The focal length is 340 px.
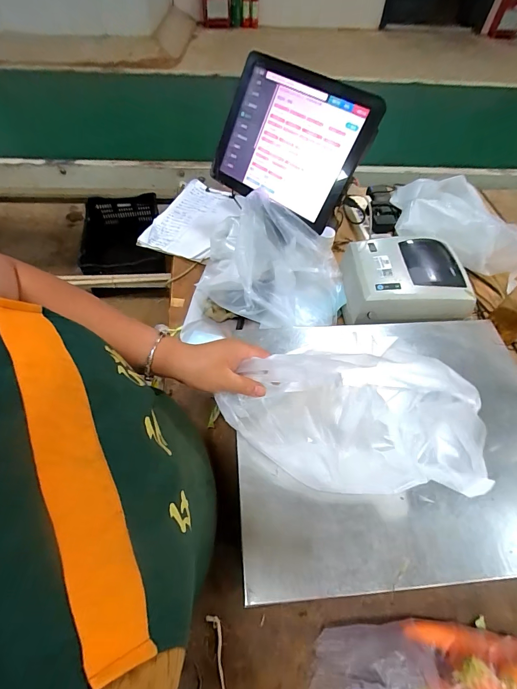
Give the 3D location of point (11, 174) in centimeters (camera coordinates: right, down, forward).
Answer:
(-78.4, -54.2, 108.8)

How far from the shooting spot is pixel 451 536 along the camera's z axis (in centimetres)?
43.9

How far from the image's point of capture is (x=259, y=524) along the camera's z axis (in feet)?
1.451

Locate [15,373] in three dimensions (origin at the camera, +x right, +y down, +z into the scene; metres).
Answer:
(-0.158, 0.019, 0.223)

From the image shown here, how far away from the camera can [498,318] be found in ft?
2.254

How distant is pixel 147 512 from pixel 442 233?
3.009 feet

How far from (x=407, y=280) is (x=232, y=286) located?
0.355 metres

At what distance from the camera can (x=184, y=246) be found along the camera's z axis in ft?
2.867

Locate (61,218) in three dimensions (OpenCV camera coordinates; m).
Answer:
(-1.214, -0.776, 2.110)

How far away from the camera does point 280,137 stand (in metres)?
0.752

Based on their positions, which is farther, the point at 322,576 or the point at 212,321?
the point at 212,321

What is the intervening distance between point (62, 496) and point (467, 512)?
48.5cm

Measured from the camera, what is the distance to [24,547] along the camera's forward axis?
0.179 m

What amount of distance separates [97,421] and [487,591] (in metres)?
0.597

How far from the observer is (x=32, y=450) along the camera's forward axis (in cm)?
21.0

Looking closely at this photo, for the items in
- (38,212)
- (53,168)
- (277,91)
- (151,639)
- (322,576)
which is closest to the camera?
(151,639)

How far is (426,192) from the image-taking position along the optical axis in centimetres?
96.2

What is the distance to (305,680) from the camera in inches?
17.43

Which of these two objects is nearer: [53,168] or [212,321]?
[212,321]

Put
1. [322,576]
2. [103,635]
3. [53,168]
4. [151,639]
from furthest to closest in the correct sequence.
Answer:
[53,168] → [322,576] → [151,639] → [103,635]

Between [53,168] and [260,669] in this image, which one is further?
[53,168]

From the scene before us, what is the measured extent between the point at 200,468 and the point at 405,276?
50.4 centimetres

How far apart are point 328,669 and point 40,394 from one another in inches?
20.02
